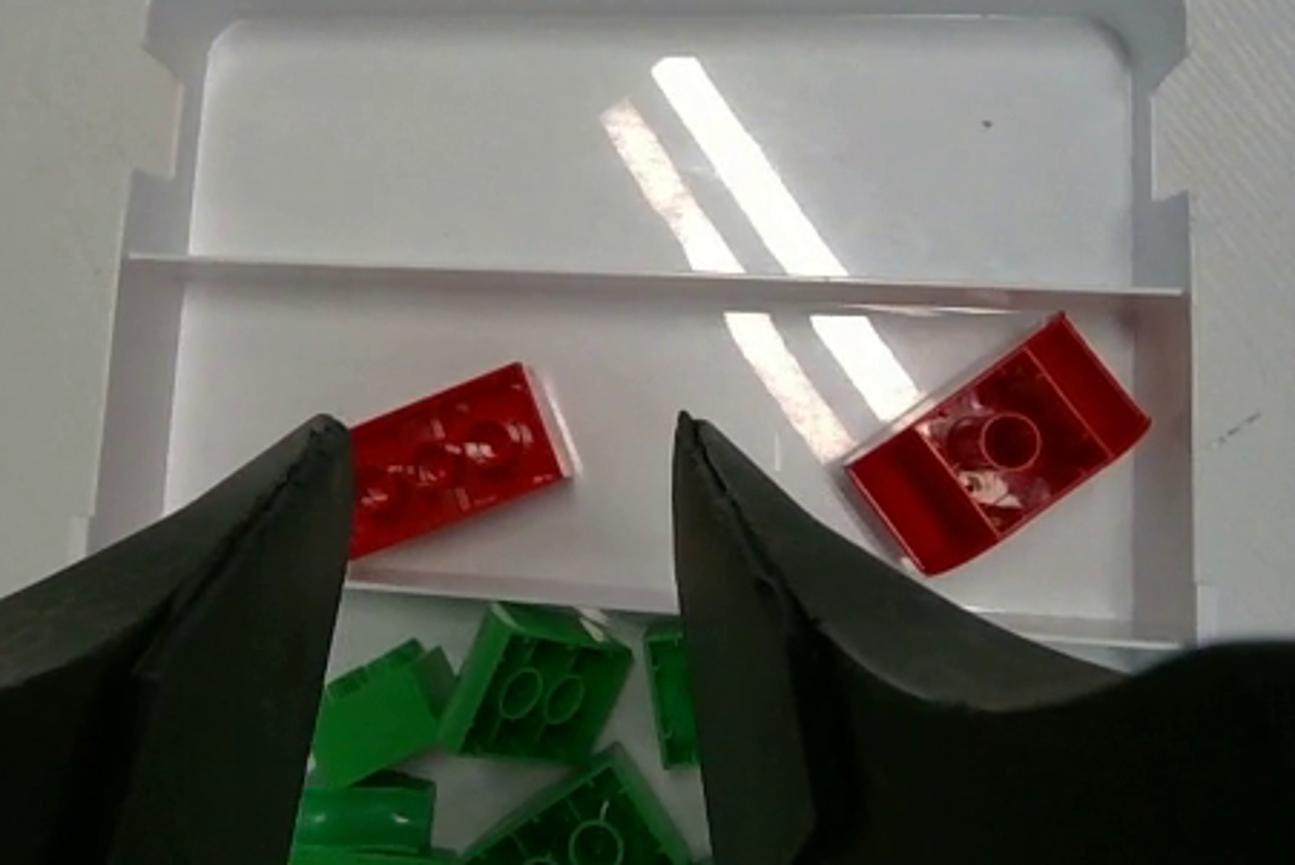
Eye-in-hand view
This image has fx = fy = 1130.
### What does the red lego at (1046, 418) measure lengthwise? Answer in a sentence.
The span of the red lego at (1046, 418) along its longest direction is 6 cm.

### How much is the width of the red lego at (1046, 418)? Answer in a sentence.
Measured across, the red lego at (1046, 418) comes to 3 cm.

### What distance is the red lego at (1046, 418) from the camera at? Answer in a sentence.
The depth of the red lego at (1046, 418) is 25 cm.

